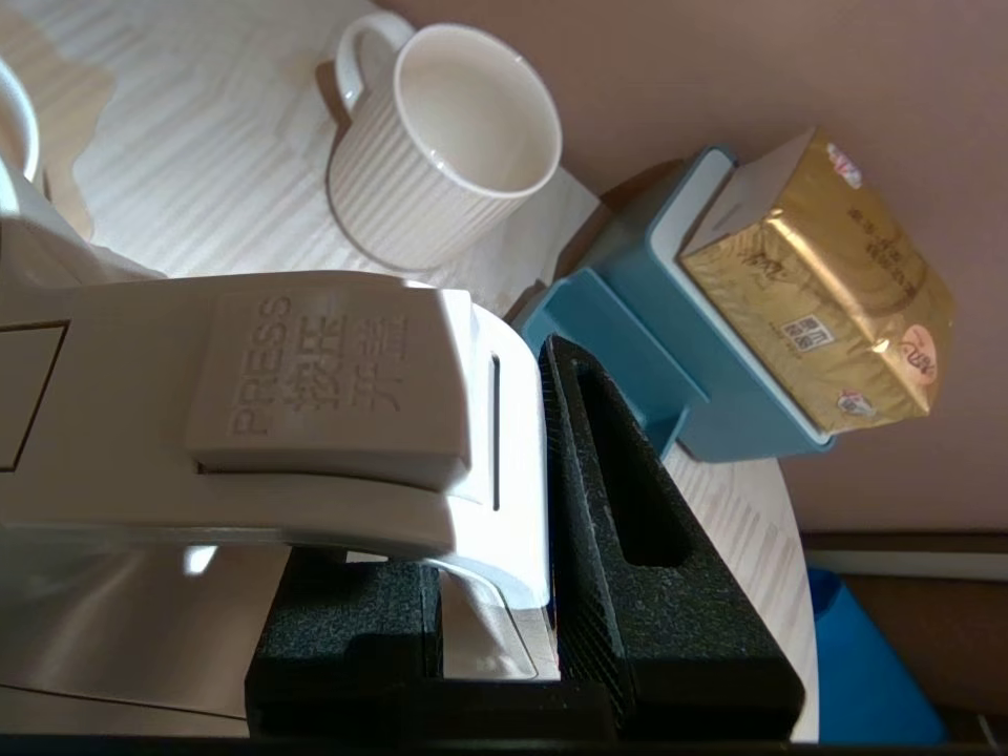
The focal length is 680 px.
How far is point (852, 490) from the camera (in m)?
0.671
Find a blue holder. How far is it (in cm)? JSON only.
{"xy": [629, 308], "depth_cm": 38.3}
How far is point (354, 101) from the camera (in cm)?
34.6
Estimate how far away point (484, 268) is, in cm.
40.1
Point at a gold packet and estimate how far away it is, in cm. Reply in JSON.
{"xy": [806, 266], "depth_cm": 31.6}
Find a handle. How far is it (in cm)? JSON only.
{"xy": [349, 66], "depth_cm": 34.3}
